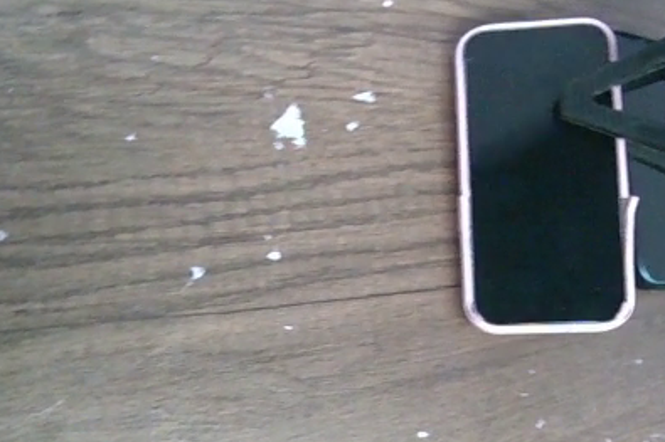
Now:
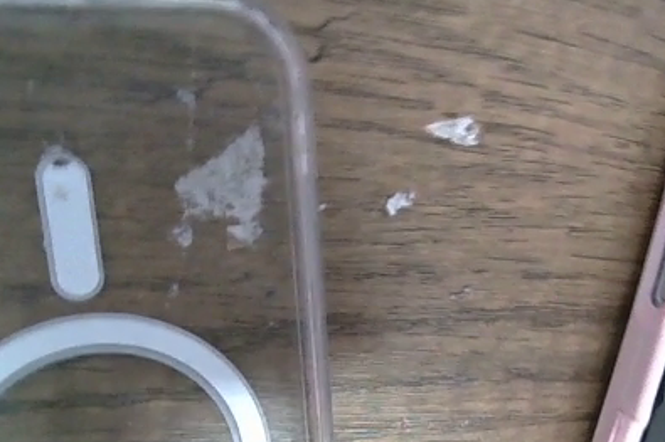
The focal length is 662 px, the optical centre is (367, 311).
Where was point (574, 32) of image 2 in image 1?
[397, 56]
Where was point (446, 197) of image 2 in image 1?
[369, 122]
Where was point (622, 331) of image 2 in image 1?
[458, 171]
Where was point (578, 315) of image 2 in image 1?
[436, 165]
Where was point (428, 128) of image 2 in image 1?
[354, 97]
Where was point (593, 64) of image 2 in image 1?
[408, 66]
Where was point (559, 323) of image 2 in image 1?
[430, 169]
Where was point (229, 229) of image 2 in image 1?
[294, 141]
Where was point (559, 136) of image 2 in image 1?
[404, 95]
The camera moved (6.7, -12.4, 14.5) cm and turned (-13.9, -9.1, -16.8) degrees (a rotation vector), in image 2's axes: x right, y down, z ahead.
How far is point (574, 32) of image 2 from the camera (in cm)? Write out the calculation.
Match in image 1: (397, 56)
Lens distortion: small
Without the rotation = (397, 56) rotated by (13.9, 9.1, 16.8) degrees = (627, -121)
Disparity in y = -121 − 32 = -153 px
Pixels from centre = -121 − 311 = -432 px
Depth = (focal length × move down − pixels from centre × move ahead) ÷ disparity = (662 × (-12.4) − (-432) × 14.5) ÷ (-153) = (-8208.8 − (-6264)) ÷ (-153) = -1944.8 ÷ (-153) = 12.7 cm
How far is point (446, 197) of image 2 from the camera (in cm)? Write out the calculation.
Match in image 1: (369, 122)
Lens distortion: small
Without the rotation = (369, 122) rotated by (13.9, 9.1, 16.8) degrees = (568, -46)
Disparity in y = -46 − 197 = -243 px
Pixels from centre = -46 − 311 = -357 px
Depth = (focal length × move down − pixels from centre × move ahead) ÷ disparity = (662 × (-12.4) − (-357) × 14.5) ÷ (-243) = (-8208.8 − (-5176.5)) ÷ (-243) = -3032.3 ÷ (-243) = 12.5 cm
